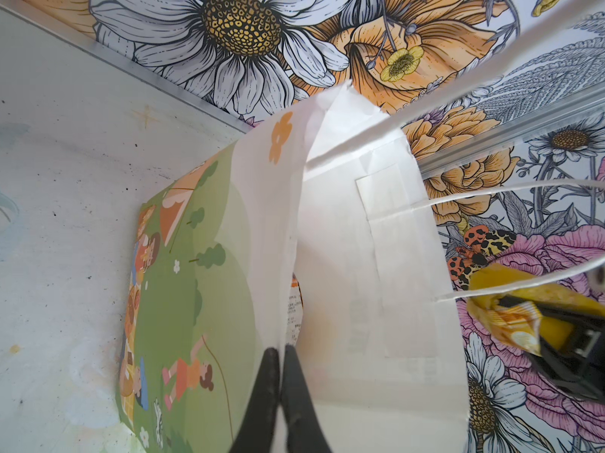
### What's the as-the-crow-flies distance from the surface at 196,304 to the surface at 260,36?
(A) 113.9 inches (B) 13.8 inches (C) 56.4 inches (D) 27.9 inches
B

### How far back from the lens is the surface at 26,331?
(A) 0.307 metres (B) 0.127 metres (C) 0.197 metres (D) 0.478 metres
C

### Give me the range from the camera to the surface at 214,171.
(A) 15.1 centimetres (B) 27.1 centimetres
A

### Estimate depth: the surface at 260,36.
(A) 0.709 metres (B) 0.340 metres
B

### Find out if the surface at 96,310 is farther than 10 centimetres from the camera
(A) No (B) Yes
B

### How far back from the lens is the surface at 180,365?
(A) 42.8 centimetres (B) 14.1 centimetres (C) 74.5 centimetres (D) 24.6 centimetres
B

